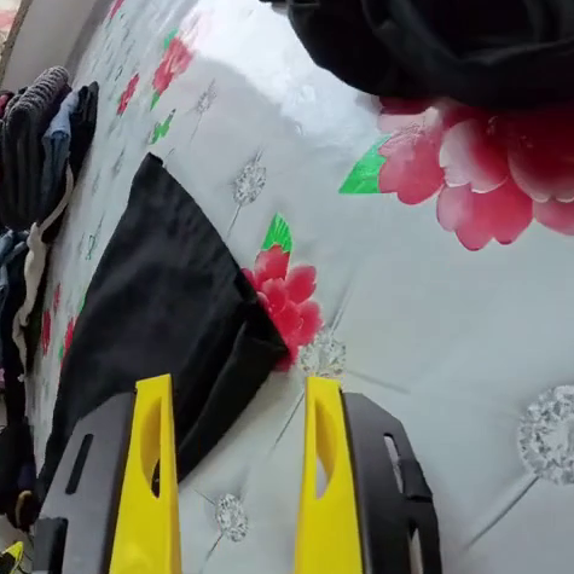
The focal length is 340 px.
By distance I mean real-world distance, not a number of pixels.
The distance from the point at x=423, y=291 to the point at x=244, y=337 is 12.0 centimetres.
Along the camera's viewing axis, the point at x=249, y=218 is 28.7 centimetres out.
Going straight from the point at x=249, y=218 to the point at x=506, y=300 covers 20.1 centimetres.
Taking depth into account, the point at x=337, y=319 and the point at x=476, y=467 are 11.3 centimetres apart.
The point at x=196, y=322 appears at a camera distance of 30.2 centimetres.
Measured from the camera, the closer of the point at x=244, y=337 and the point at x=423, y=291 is the point at x=423, y=291.
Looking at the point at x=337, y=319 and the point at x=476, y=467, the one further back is the point at x=337, y=319.
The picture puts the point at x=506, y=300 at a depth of 14.9 centimetres.
